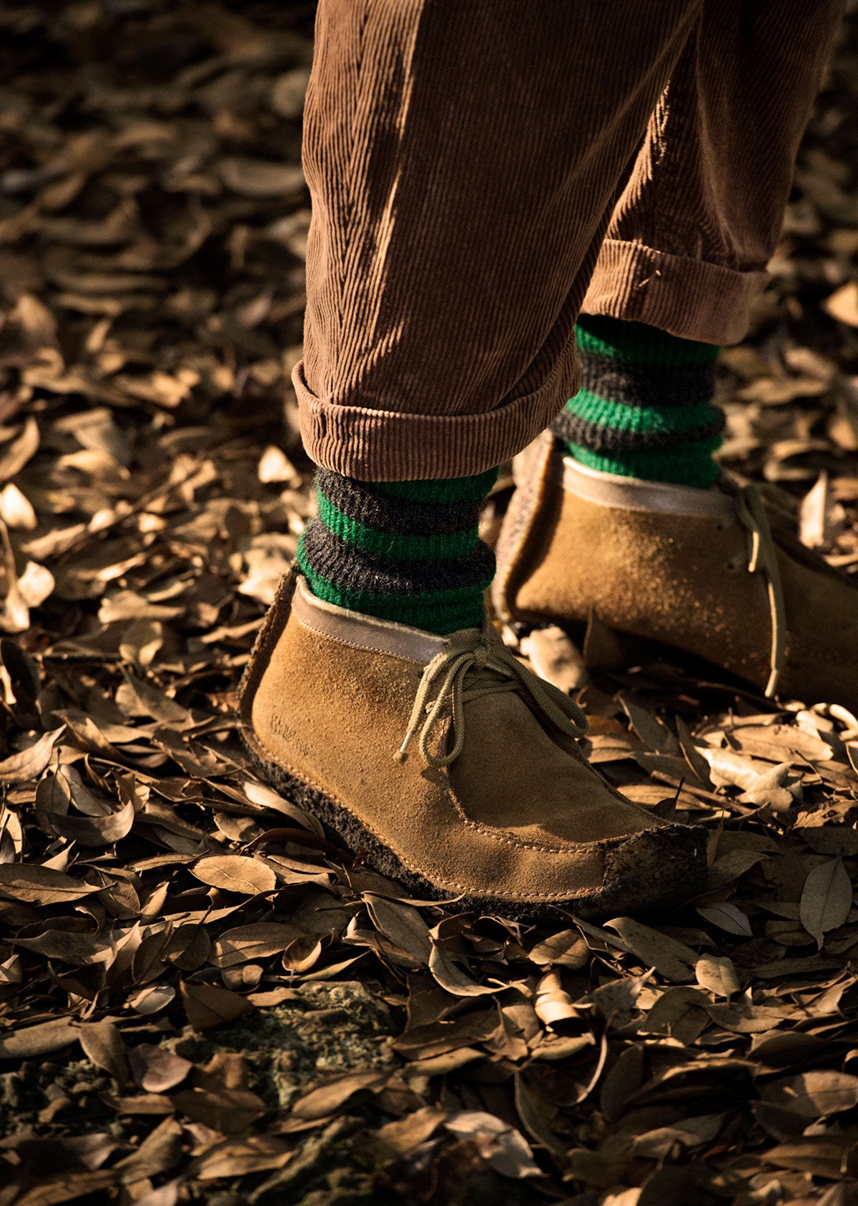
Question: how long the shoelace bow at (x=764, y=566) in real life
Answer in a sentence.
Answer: It's 13.5 cm long.

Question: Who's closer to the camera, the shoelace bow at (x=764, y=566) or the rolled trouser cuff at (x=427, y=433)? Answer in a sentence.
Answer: That would be the rolled trouser cuff.

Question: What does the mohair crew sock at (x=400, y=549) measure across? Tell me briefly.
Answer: Somewhere near 10.6 cm.

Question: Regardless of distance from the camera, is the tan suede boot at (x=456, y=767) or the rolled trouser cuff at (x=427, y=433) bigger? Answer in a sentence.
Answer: my pick is the tan suede boot

